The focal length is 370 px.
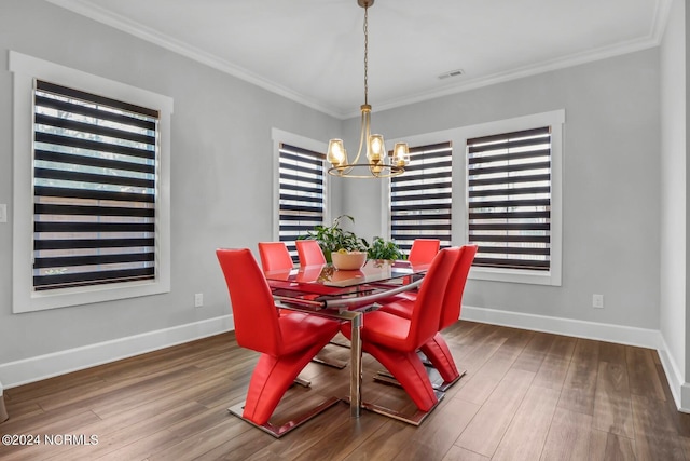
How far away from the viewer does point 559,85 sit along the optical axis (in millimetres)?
3746

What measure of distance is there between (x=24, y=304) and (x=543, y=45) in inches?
187

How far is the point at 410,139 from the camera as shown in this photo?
4766 mm

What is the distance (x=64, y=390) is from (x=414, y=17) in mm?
3739

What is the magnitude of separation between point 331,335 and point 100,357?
196 cm

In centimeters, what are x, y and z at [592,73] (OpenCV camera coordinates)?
(240, -152, 357)

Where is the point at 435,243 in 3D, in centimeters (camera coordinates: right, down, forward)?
(87, 13, 356)

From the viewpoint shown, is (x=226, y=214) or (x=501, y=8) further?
(x=226, y=214)

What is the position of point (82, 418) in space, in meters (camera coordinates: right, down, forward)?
(-1.49, 1.06, 2.09)

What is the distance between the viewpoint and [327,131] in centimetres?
522

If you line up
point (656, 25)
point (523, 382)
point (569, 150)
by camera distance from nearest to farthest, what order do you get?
point (523, 382) < point (656, 25) < point (569, 150)

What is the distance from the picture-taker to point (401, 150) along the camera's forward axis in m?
3.01

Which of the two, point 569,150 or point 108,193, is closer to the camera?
point 108,193

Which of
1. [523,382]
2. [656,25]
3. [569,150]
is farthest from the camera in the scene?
[569,150]

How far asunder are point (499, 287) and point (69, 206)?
409 cm

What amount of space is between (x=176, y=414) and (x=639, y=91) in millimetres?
4506

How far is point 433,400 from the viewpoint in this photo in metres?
2.22

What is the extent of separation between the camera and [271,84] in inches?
170

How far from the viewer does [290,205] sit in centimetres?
461

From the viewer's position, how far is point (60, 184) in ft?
8.93

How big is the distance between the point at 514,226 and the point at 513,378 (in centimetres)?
184

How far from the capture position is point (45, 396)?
2.35 metres

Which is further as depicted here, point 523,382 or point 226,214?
point 226,214
